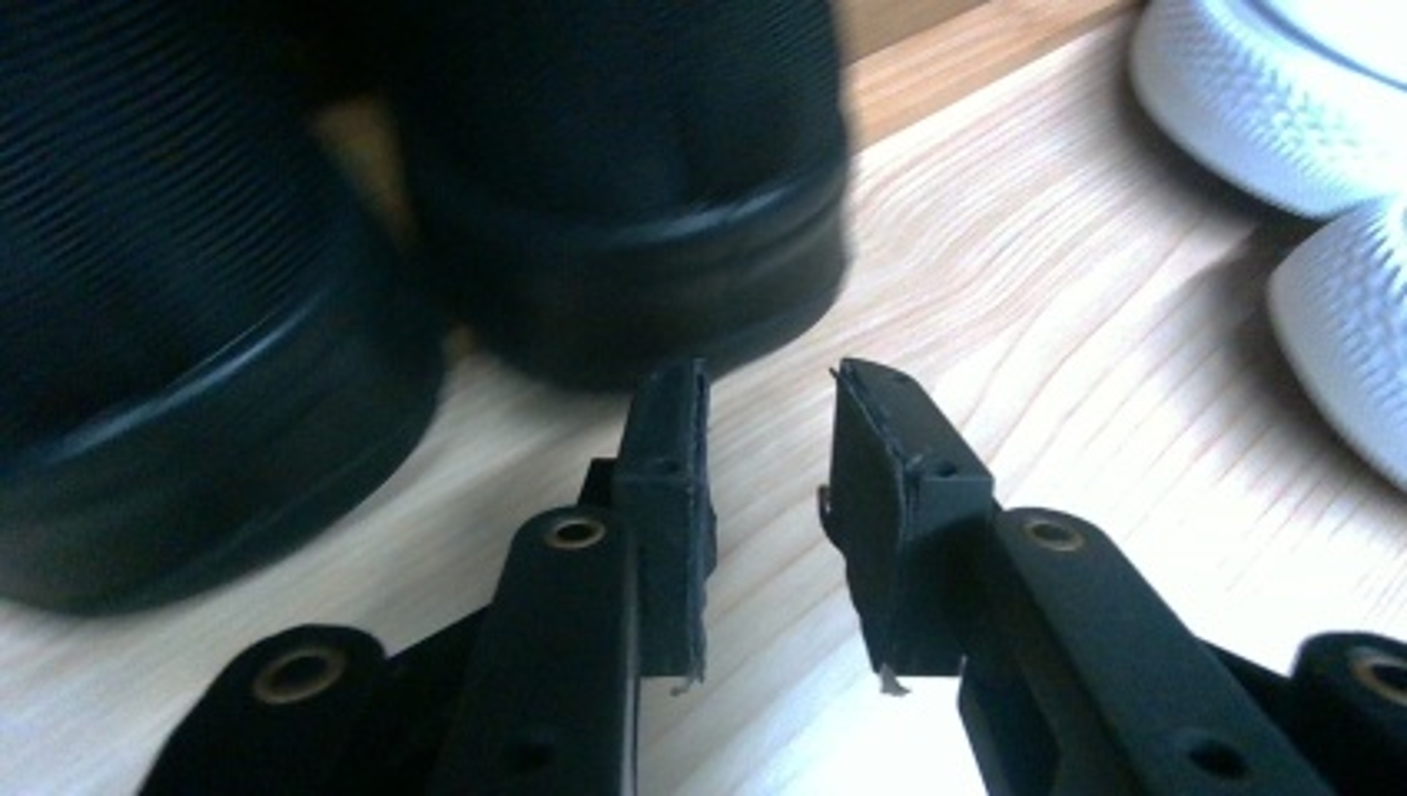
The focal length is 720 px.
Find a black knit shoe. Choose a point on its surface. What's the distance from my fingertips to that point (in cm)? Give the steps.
Where the fingertips would meet: at (769, 439), depth ≈ 11.2 cm
Black knit shoe: at (622, 127), depth ≈ 10.5 cm
Forward = object depth - fingertip depth = 10.5 - 11.2 = -0.7 cm
Right of the fingertips ≈ -2.2 cm
Down from the fingertips ≈ -4.6 cm
Distance = √(forward² + right² + down²) = √((-0.7)² + (-2.2)² + (-4.6)²) = 5.1 cm
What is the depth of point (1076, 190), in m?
0.198
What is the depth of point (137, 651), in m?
0.120
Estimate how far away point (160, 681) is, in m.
0.119
